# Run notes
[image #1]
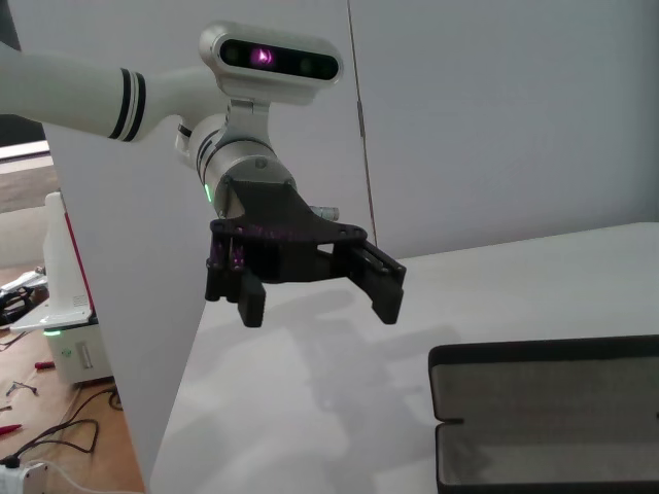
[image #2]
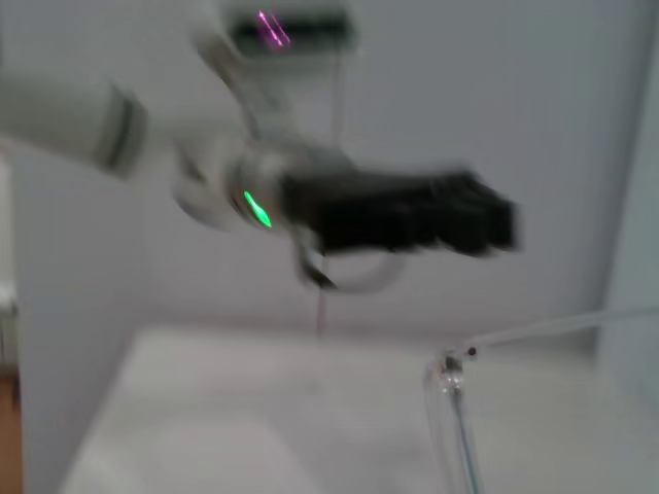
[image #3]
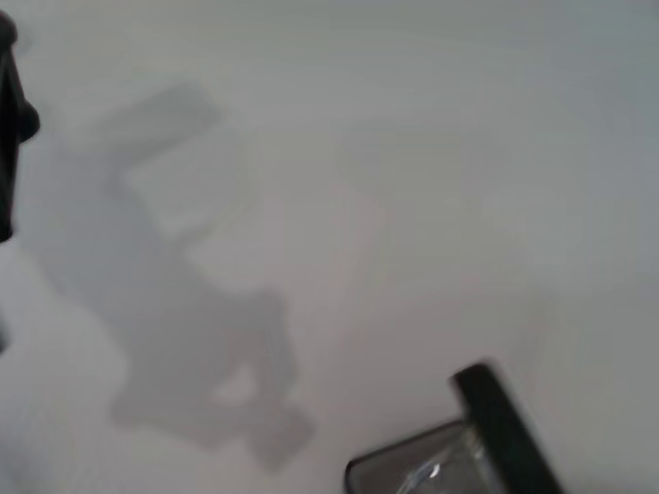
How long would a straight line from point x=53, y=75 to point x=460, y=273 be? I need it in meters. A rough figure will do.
0.3 m
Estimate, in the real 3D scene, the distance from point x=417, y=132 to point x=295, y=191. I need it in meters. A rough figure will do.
0.1 m
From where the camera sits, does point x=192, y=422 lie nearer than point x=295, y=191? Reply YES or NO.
YES
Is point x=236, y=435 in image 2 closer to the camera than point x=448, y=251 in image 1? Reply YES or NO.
YES
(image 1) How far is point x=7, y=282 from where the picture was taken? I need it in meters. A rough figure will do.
3.8 m
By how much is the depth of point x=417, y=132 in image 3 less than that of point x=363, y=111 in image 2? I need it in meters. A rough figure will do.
0.4 m
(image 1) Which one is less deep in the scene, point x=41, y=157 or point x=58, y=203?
point x=58, y=203
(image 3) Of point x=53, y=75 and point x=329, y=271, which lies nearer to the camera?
point x=329, y=271
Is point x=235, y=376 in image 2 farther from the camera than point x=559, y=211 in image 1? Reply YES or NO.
NO
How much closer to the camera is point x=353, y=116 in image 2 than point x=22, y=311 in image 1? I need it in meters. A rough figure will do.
2.4 m
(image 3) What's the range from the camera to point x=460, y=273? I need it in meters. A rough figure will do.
0.3 m
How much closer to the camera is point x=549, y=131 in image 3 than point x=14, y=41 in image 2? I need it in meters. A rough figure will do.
0.3 m
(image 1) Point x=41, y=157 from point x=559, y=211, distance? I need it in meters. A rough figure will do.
5.4 m
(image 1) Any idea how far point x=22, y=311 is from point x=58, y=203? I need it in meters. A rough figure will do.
1.4 m
